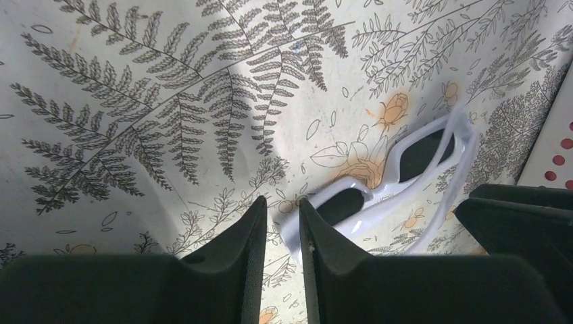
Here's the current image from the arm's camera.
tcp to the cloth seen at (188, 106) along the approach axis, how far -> About 2.0 centimeters.
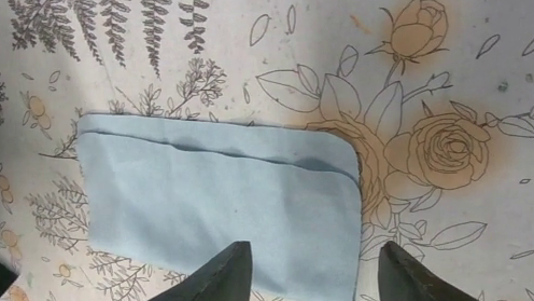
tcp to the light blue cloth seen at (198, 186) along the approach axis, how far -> About 4.9 centimeters.
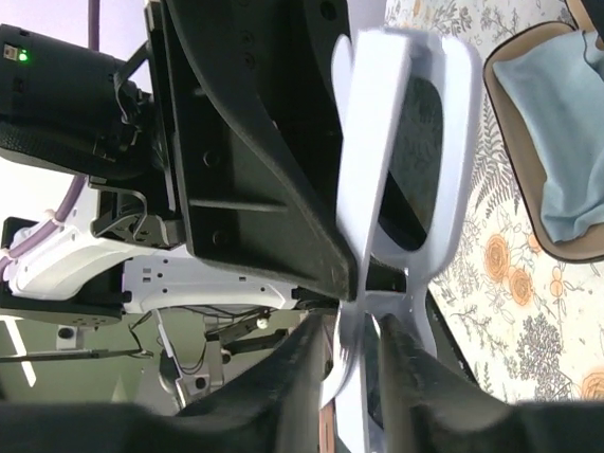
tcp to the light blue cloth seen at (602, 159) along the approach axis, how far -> About 10.2 centimeters.
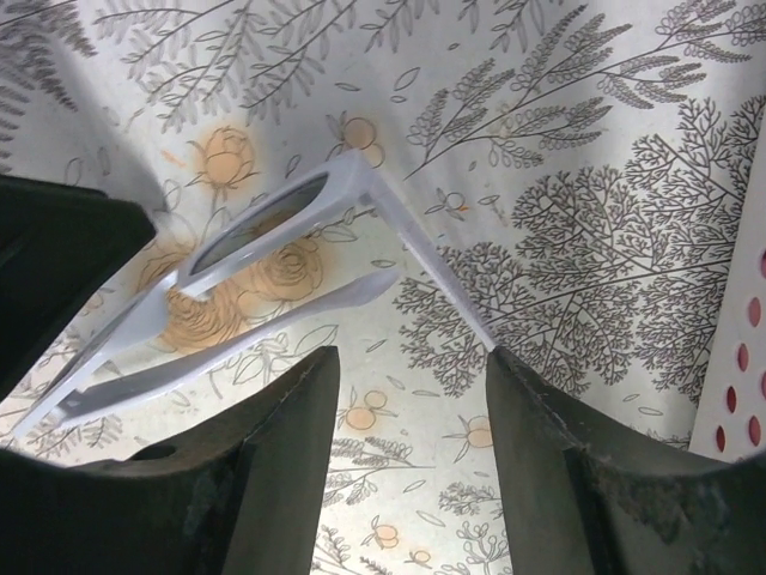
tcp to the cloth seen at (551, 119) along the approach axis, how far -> About 5.8 centimeters.
